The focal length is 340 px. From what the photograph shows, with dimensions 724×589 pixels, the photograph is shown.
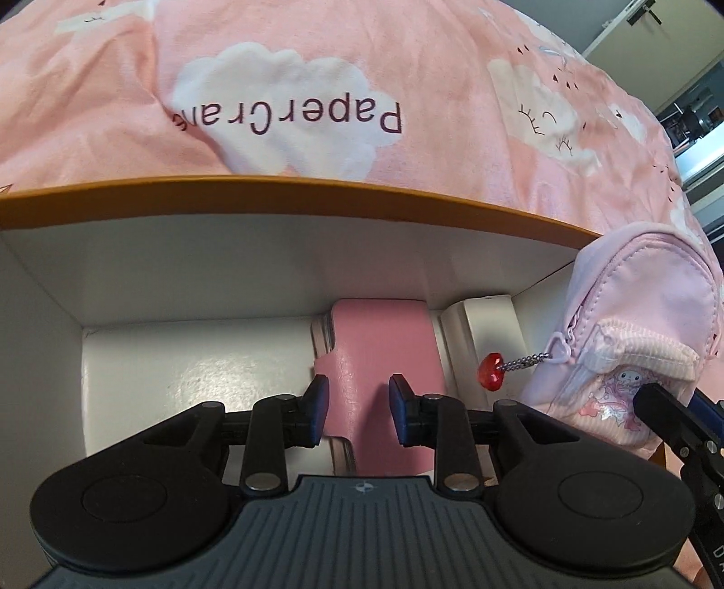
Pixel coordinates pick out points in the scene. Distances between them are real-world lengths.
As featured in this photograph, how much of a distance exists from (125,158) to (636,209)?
1.899 ft

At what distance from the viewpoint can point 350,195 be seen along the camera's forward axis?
0.323ft

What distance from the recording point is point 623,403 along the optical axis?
10.4cm

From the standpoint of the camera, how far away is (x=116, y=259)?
97mm

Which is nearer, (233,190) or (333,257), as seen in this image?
(233,190)

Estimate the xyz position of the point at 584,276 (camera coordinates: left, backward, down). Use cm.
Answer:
(-8.5, -11.1, -0.9)

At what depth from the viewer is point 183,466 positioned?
5.9 cm

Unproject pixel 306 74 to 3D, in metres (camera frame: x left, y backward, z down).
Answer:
(0.038, -0.187, -0.150)

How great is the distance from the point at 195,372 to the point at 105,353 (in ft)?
0.174

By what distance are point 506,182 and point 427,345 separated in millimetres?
144

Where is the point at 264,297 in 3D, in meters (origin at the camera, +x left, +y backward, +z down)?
(0.047, -0.156, -0.001)

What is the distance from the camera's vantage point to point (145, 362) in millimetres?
147

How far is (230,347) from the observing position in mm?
170

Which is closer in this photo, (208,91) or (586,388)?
(586,388)

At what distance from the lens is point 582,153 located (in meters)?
0.349

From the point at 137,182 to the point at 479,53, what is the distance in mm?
314

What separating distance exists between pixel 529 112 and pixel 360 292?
34.0 centimetres

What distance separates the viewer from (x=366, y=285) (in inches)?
6.54

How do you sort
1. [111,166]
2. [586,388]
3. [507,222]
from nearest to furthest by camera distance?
[586,388] < [507,222] < [111,166]

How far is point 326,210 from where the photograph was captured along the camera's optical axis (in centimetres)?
10.3

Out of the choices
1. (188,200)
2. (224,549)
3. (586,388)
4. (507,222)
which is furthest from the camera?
(507,222)

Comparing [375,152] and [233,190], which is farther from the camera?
[375,152]

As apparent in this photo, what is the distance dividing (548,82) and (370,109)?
322mm
